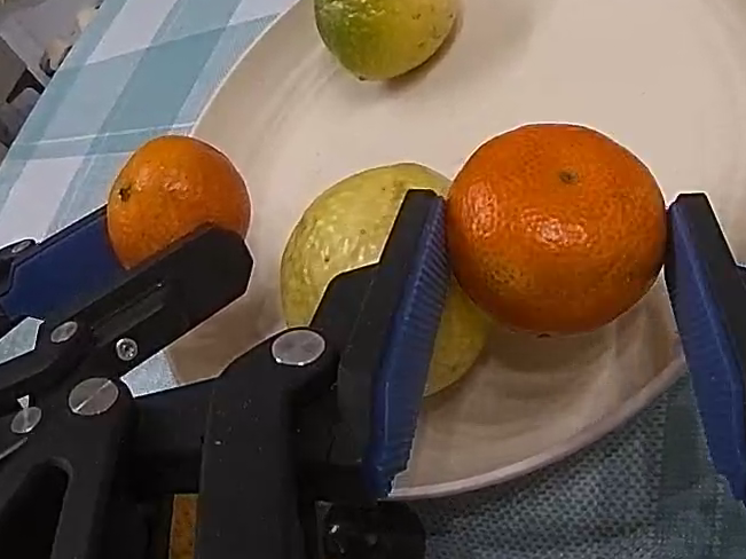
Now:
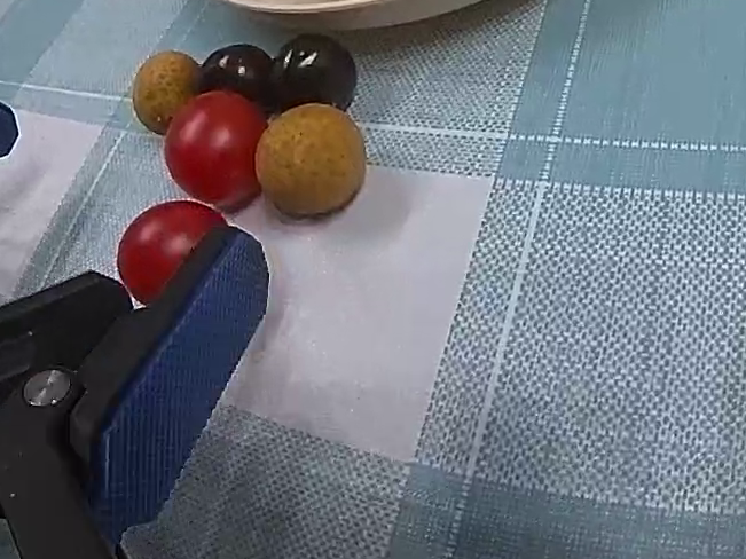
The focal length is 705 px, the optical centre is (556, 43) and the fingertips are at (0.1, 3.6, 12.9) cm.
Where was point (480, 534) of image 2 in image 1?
out of view
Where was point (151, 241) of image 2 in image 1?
out of view
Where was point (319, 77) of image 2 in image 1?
[375, 546]
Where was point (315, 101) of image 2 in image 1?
out of view
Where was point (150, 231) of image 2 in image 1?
out of view
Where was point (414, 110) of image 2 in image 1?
out of view
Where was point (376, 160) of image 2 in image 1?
out of view
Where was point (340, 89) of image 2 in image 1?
out of view
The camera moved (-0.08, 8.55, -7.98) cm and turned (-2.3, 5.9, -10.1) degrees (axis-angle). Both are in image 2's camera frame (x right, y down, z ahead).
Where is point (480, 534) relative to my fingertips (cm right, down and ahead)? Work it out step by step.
In image 1: out of view, so can't triangulate
Depth ~ 11.4 cm
Right of the camera ~ -1.5 cm
Down from the camera ~ 9.7 cm
Offset = (right, down, depth) - fingertips = (-1.5, 9.7, 11.4) - (0.1, 3.6, 12.9) = (-1.6, 6.1, -1.5) cm
Between the fingers? no
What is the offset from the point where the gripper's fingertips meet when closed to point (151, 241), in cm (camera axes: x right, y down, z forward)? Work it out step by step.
In image 1: out of view, so can't triangulate
Depth ~ 13.2 cm
Right of the camera ~ -8.9 cm
Down from the camera ~ 4.4 cm
Offset = (right, down, depth) - fingertips = (-8.9, 4.4, 13.2) - (0.1, 3.6, 12.9) = (-9.0, 0.8, 0.3) cm
Between the fingers? no
